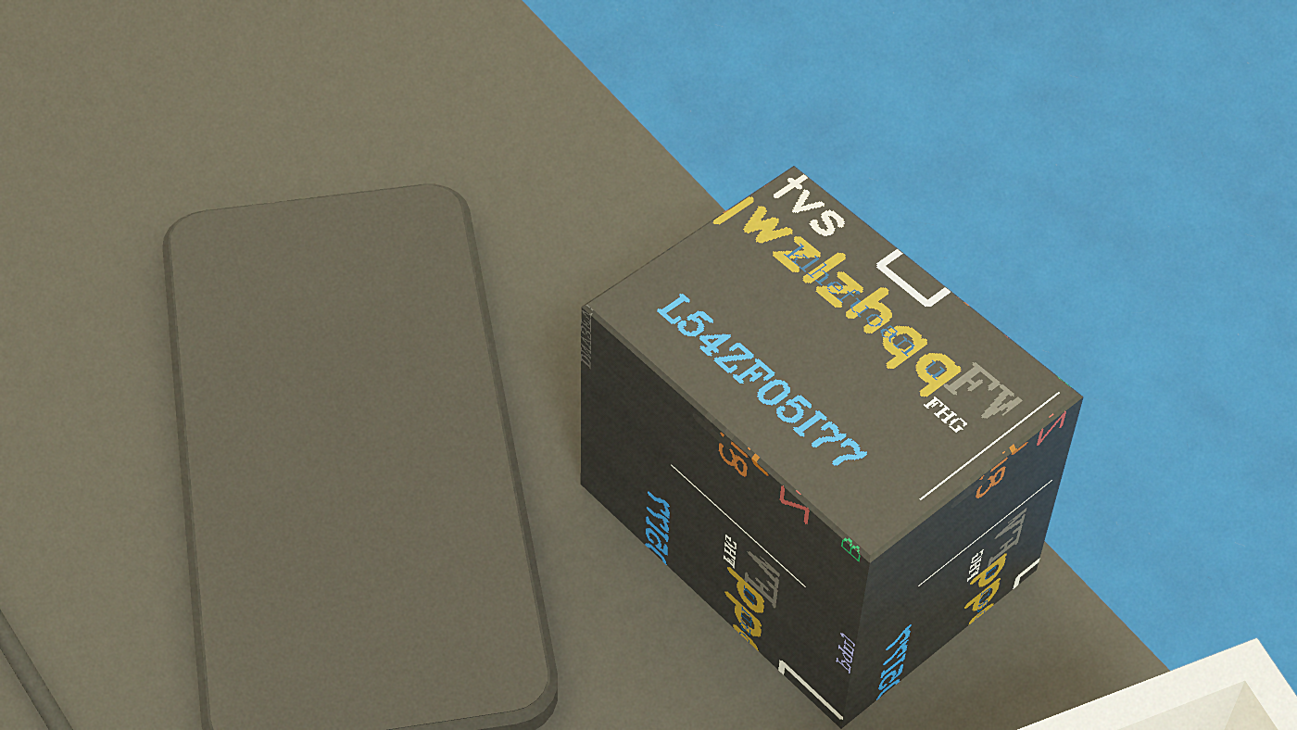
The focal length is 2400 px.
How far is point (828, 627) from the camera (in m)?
0.45
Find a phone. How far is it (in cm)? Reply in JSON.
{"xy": [351, 471], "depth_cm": 49.6}
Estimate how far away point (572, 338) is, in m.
0.53
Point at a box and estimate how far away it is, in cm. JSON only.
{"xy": [820, 439], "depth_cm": 43.9}
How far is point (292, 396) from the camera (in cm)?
50.8
